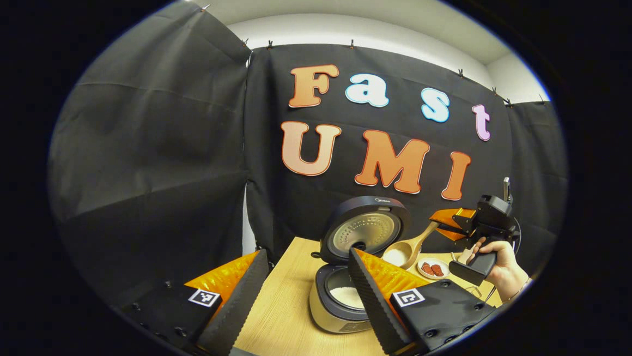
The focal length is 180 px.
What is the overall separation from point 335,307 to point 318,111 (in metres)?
0.94

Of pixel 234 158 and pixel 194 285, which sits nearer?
pixel 194 285

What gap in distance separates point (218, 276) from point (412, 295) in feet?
0.41

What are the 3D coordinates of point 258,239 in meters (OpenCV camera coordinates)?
(-0.394, 0.482, 1.095)

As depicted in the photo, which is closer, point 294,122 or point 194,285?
point 194,285

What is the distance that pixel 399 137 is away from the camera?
2.654ft

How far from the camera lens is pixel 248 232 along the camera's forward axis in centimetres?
107.0

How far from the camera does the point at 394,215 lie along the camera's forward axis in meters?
0.39

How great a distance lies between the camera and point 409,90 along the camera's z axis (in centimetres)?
76.3

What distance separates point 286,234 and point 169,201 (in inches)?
31.06

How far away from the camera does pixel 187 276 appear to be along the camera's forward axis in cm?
53.1

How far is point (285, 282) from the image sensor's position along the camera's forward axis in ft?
1.73

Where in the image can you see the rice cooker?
[326,314]

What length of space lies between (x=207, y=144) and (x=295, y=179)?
0.51 m

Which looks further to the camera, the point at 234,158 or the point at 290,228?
the point at 290,228

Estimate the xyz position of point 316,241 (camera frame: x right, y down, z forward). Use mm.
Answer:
(9, 397, 900)

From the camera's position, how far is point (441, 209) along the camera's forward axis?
81.3 centimetres

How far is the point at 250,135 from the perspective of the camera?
96.1cm
